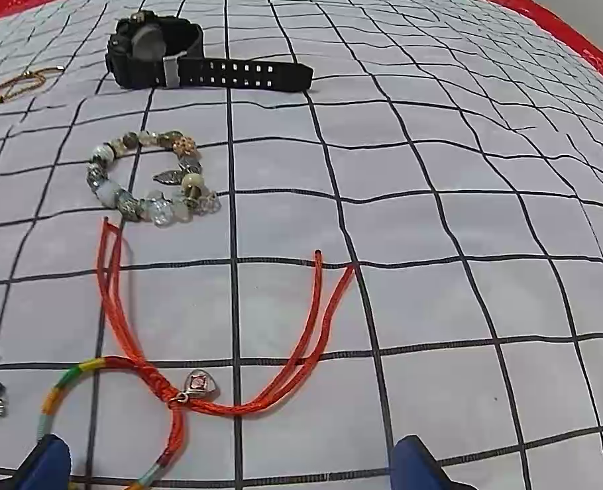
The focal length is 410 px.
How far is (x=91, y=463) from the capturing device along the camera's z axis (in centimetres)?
9.7

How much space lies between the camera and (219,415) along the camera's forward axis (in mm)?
112

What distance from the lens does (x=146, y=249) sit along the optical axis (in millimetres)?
151

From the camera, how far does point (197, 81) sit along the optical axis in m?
0.239

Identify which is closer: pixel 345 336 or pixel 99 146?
pixel 345 336

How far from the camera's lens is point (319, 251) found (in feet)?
0.513

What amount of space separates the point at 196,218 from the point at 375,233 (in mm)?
73

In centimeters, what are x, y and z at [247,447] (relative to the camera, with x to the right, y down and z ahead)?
(-1.5, 5.8, 10.7)

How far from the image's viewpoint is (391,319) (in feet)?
0.456

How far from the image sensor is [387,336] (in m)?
0.134

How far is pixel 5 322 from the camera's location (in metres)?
0.124

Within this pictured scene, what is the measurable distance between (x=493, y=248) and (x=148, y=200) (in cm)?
14.9

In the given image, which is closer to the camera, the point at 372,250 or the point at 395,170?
the point at 372,250

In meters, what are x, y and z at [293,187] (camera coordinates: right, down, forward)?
(-0.003, -0.025, 0.179)

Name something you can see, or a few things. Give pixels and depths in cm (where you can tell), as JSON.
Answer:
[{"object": "small heart charm", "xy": [200, 384], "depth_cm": 11.7}, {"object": "black watch", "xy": [174, 51]}, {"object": "bead bracelet", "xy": [154, 177]}]

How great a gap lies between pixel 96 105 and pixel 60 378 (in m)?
0.183

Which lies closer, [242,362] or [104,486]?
[104,486]

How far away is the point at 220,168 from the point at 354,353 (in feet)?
0.344
